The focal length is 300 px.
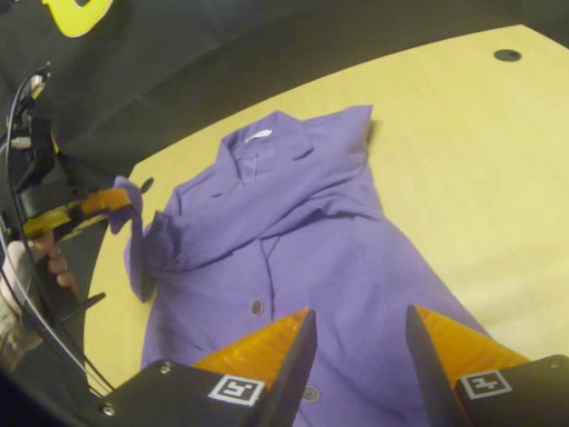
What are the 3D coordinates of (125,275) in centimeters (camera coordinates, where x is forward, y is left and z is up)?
(52.2, 33.1, -14.9)

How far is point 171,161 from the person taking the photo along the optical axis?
2.343ft

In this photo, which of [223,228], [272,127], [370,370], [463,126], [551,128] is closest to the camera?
[370,370]

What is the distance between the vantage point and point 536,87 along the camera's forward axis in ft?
0.845

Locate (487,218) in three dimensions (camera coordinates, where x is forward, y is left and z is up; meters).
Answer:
(0.218, -0.183, -0.010)

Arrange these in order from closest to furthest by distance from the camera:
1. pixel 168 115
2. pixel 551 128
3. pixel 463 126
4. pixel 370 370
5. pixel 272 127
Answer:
pixel 370 370 → pixel 551 128 → pixel 463 126 → pixel 272 127 → pixel 168 115

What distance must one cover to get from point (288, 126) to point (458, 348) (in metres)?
0.449

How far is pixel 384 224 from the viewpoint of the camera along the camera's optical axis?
0.257 metres

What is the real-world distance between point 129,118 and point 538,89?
932mm

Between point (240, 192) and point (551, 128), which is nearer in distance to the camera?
point (551, 128)

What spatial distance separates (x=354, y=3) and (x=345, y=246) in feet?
1.669

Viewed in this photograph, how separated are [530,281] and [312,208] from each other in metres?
0.238

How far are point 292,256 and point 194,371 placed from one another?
23.9 cm

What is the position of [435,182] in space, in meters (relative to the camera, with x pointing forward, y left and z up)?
(0.278, -0.159, 0.036)

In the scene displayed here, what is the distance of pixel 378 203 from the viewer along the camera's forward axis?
0.943ft

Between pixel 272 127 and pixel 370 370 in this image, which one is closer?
pixel 370 370

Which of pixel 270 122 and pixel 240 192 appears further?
pixel 270 122

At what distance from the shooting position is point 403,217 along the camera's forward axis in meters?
0.275

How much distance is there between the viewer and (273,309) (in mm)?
289

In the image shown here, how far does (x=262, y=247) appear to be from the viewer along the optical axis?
14.07 inches

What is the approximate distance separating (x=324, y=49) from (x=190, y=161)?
0.409m

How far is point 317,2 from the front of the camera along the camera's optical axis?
0.415m

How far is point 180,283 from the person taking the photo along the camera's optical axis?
15.77 inches
